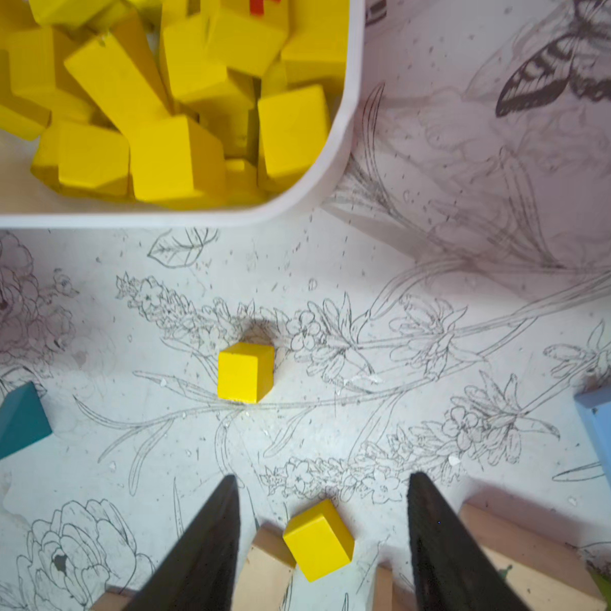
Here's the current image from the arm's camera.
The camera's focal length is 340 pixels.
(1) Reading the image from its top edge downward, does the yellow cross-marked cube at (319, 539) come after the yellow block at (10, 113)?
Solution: yes
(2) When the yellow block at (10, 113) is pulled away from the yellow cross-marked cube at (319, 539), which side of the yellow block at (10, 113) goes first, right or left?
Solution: left
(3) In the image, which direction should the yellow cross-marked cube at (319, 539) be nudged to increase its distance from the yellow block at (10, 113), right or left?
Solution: right
